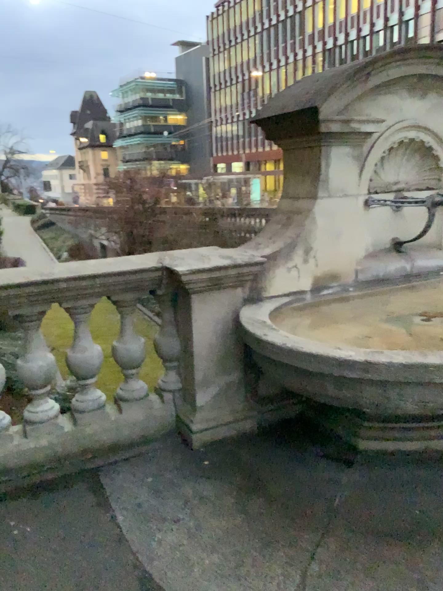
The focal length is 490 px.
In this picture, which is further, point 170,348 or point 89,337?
point 170,348

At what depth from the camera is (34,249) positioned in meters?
2.59

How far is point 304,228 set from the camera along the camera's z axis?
2949 millimetres

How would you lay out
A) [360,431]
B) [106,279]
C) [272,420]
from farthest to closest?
[272,420] > [360,431] > [106,279]

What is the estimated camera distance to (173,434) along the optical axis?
2910 mm

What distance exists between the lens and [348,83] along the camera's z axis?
2.78m

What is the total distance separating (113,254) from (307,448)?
61.1 inches

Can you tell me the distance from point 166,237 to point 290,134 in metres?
0.98

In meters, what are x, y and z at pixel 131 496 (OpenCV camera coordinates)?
(-0.43, 1.01, 2.39)

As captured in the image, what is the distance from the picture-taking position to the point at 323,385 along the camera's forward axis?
2115mm

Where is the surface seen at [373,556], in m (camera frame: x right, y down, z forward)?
(0.62, 1.07, 1.98)

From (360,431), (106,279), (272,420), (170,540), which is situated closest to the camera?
(170,540)

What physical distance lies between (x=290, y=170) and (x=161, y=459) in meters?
1.86

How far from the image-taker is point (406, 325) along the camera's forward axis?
3473 mm

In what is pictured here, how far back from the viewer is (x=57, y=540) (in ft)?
6.94

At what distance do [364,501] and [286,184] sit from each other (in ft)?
5.99

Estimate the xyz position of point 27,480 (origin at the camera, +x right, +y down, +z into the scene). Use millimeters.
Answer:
(-996, 987, 2539)

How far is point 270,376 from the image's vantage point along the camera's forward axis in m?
2.40

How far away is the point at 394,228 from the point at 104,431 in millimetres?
2310

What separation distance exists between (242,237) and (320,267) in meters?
0.52

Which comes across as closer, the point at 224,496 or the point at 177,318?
the point at 224,496

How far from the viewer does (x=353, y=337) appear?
3.11m

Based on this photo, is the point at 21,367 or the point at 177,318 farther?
the point at 177,318
